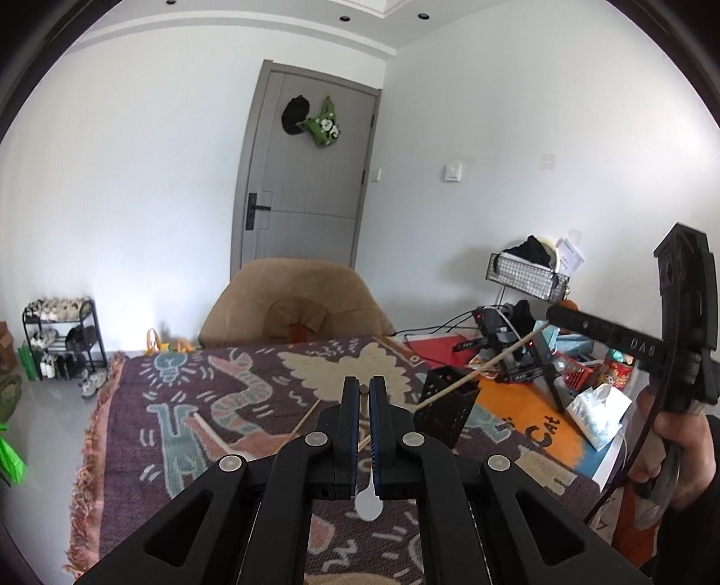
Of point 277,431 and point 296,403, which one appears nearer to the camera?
point 277,431

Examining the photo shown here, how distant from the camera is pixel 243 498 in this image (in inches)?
2.16

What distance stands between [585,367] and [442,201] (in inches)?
38.16

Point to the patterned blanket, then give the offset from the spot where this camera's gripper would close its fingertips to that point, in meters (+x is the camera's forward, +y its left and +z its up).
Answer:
(180, 405), offset (0.247, 0.307, -0.122)

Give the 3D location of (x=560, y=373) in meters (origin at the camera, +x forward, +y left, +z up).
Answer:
(0.518, -0.464, -0.142)

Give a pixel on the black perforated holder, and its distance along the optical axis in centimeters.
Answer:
(446,412), 36.5 centimeters

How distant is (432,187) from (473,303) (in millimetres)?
626

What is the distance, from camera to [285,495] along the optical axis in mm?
52

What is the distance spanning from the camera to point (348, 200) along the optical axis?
1826 mm

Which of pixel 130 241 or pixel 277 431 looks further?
pixel 130 241

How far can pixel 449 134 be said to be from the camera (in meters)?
1.11

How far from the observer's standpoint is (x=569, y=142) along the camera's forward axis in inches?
24.41

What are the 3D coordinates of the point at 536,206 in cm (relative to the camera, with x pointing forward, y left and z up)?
(80.3, -62.8, 38.3)

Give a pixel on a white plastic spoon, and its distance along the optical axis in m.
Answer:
(369, 504), 0.284 m

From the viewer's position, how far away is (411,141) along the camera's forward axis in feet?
4.46

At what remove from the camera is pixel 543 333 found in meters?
0.64

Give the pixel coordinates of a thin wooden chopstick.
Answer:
(362, 391)

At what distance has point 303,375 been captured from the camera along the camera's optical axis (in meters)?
0.54

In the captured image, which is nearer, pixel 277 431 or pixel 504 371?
pixel 277 431

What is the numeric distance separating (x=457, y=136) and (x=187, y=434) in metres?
1.46

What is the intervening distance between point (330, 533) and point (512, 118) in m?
1.35
